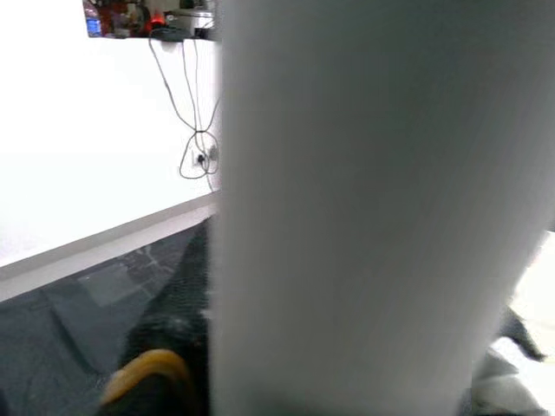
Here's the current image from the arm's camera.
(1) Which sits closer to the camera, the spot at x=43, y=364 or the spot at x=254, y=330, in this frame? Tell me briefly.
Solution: The spot at x=254, y=330 is closer.
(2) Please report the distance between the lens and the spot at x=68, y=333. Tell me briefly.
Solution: Roughly 33 cm from the viewpoint.
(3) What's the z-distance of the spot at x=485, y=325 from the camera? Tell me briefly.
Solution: Approximately 6 cm.
